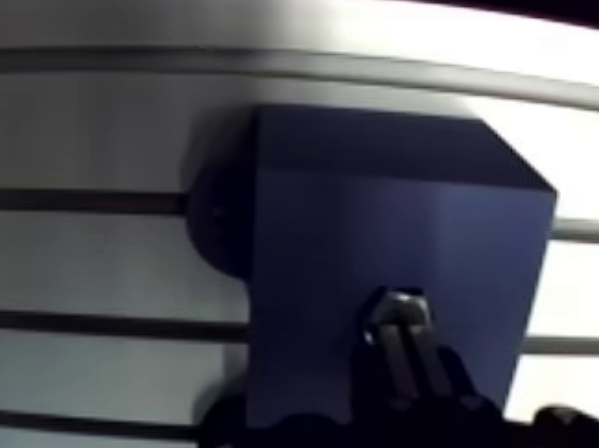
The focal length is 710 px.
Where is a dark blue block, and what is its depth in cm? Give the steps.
Location: (402, 205)
Opposite edges: (253, 266), (539, 273)
Span in pixels = sqrt((539 - 253)^2 + (273 - 266)^2) = 286 px
Actual span ≈ 7.3 cm
Distance from the camera = focal length * actual span / span in pixels = 710 * 7.3 / 286 = 18.1 cm
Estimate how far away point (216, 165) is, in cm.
22.8
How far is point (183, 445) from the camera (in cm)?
28.9
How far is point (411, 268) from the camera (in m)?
0.17
